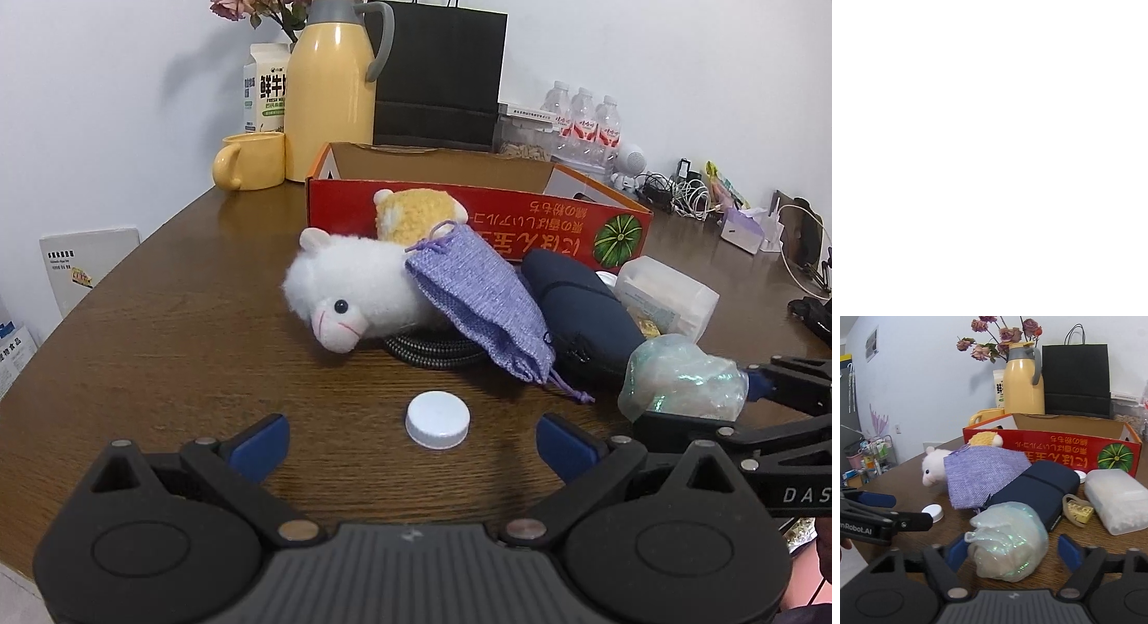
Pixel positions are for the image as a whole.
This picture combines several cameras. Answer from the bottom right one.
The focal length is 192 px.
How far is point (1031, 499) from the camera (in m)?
0.199
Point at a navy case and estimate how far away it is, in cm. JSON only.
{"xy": [1038, 486], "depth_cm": 21.6}
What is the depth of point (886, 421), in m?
1.453
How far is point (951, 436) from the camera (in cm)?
112.6
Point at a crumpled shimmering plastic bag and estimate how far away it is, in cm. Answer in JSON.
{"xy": [1009, 543], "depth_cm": 11.9}
